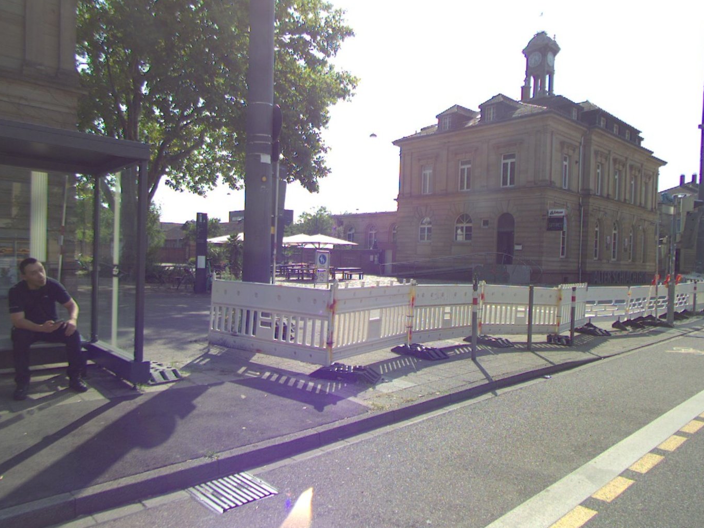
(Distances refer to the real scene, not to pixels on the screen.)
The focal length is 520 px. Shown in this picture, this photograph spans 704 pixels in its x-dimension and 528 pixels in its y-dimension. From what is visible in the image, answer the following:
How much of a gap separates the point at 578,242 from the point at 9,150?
35.4 metres

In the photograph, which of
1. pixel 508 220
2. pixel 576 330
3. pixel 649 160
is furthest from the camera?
pixel 649 160

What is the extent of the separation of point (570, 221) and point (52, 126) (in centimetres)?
3518

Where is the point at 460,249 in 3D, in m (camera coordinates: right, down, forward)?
(7.62, -0.96, 37.03)

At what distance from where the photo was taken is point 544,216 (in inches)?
1278

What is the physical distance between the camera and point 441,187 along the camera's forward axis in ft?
126

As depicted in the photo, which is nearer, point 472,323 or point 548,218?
point 472,323

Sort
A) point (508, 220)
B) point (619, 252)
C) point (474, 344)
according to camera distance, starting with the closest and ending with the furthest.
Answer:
point (474, 344), point (508, 220), point (619, 252)

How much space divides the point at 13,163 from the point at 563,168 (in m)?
33.6

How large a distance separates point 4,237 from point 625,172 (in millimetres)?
40372

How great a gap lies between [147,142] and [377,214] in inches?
1779

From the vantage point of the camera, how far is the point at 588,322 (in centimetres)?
1264

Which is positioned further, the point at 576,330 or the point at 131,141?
the point at 576,330

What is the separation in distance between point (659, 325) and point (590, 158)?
25.1 metres

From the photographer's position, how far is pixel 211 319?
7464 mm

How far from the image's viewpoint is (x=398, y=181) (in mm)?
40951

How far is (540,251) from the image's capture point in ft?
107

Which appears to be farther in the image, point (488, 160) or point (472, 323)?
point (488, 160)

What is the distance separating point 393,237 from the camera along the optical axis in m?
49.3

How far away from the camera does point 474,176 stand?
3619cm

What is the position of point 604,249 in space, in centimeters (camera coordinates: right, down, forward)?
(1782, -97, 3762)

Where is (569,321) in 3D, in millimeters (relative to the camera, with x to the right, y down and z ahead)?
(4636, 1186, 11283)

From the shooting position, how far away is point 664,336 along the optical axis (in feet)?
38.4
